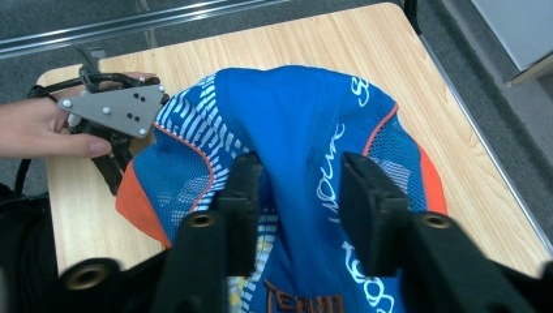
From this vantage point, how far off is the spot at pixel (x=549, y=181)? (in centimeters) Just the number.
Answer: 111
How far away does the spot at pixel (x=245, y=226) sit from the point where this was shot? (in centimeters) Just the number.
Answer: 8
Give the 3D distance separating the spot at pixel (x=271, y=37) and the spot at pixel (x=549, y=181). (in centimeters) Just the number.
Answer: 130
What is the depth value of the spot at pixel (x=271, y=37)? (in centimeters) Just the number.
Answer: 47
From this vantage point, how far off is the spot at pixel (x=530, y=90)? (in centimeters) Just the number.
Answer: 125
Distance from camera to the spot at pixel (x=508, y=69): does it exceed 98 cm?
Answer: yes
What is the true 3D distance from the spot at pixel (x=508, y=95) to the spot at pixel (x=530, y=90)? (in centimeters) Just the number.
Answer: 12
